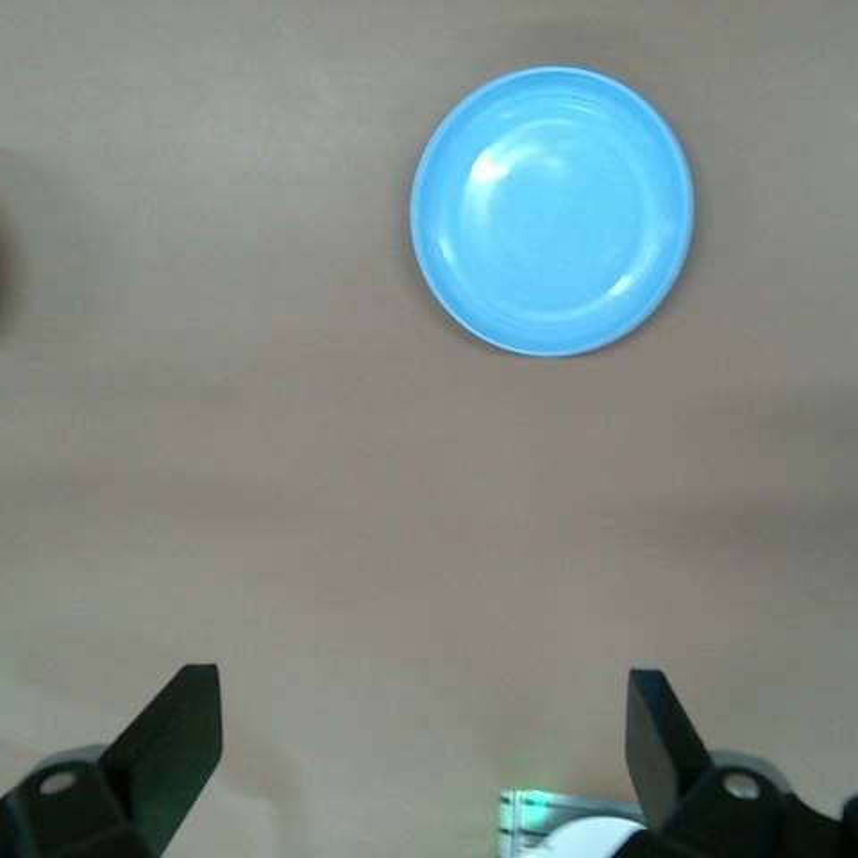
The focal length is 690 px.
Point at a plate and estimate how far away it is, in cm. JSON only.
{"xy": [553, 213], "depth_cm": 51.1}
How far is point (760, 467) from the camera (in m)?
0.551
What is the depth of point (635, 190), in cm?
49.9
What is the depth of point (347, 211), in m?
0.538
